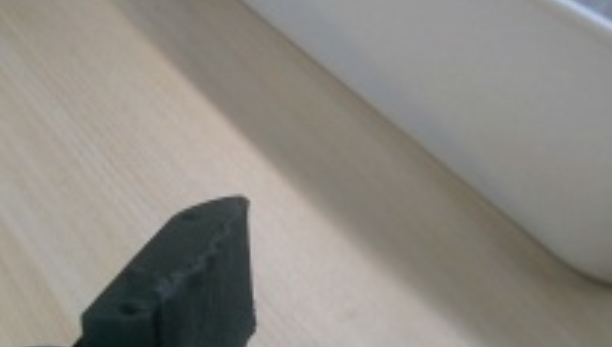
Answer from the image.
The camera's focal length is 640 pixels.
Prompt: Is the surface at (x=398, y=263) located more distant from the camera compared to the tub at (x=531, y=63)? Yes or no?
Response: yes

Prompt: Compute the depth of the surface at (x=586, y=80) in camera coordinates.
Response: 13.7 cm

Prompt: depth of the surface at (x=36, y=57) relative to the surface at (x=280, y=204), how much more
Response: 4.5 cm

